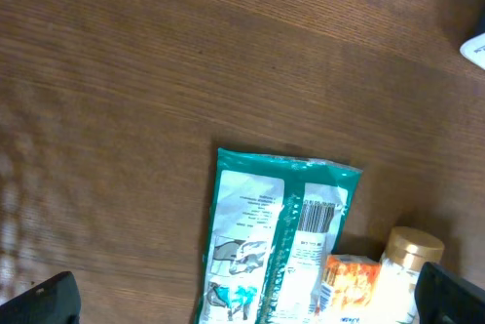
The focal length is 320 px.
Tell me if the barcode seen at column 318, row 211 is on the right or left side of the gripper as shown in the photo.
right

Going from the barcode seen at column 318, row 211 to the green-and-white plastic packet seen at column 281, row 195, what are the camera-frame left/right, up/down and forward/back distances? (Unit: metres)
left by 0.037 m, up by 0.016 m, back by 0.010 m

